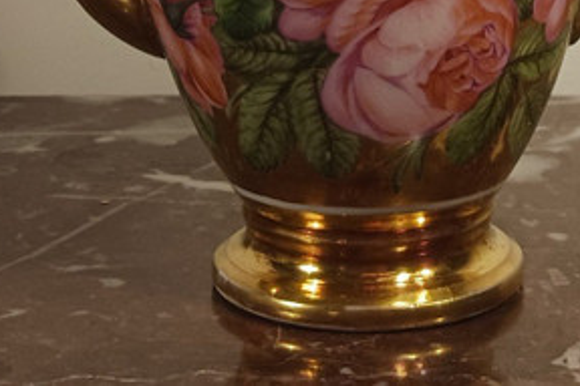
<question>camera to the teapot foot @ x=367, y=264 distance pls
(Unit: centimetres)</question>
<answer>65.0 centimetres.</answer>
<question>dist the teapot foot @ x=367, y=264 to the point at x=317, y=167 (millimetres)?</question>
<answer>35 millimetres.</answer>
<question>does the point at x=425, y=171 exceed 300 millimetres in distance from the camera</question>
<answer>Yes.</answer>
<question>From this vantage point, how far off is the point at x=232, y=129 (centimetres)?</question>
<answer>64.2 centimetres.</answer>
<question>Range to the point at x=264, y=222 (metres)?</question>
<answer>0.662 metres.</answer>
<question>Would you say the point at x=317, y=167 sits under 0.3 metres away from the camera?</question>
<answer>No.</answer>
